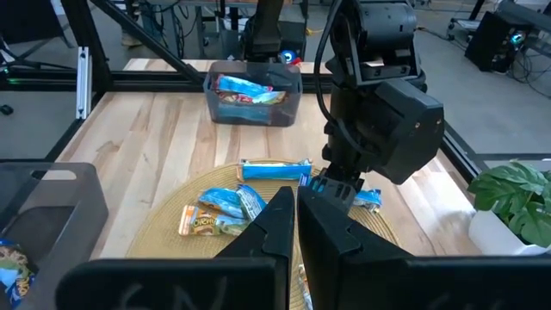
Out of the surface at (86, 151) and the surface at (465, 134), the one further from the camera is the surface at (465, 134).
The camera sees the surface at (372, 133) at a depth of 26 cm.
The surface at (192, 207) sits 39 cm from the camera.
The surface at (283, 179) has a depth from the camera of 47 cm.
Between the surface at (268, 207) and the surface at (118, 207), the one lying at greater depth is the surface at (118, 207).
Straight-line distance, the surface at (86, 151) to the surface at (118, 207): 16 cm.
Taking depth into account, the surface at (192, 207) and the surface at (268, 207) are 33 cm apart.
